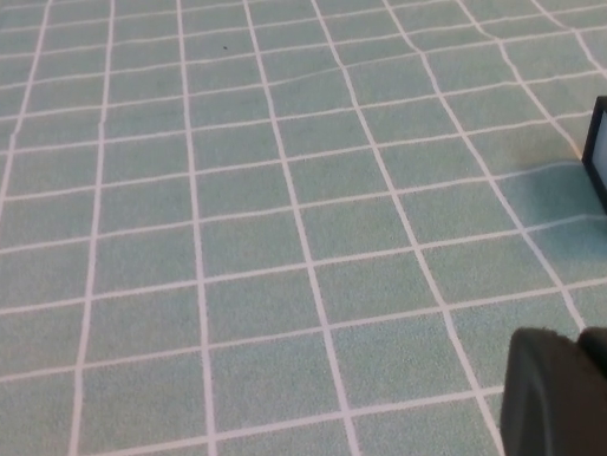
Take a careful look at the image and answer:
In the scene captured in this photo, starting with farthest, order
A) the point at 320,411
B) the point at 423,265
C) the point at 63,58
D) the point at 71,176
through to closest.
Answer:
the point at 63,58 → the point at 71,176 → the point at 423,265 → the point at 320,411

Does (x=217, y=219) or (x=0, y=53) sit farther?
(x=0, y=53)

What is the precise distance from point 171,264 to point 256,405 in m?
0.086

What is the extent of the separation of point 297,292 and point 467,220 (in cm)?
8.6

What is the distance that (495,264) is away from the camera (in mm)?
300

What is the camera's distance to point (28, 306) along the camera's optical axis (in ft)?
0.985

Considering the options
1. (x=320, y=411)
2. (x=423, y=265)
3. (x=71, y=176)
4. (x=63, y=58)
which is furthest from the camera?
(x=63, y=58)

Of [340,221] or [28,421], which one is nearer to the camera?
[28,421]

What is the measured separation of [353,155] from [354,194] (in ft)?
0.103

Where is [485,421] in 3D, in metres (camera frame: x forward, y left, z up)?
(0.245, -0.062, -0.066)

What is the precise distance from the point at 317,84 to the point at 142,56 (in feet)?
0.399

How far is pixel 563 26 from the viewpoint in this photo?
44.7 centimetres

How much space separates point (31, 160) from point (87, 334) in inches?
5.37

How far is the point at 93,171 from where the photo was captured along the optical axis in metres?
0.369

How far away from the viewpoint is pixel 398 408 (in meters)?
0.251

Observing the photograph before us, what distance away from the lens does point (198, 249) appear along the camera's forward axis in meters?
0.320

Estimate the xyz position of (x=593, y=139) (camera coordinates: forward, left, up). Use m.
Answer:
(0.330, -0.132, 0.040)

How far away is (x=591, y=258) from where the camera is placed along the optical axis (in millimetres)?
299

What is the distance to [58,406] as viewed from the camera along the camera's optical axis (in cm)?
26.1

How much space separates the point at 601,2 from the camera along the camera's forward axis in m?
0.468

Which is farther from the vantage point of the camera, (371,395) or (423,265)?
(423,265)

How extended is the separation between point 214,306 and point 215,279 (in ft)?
0.051

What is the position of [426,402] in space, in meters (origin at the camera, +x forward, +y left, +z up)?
(0.252, -0.043, -0.061)
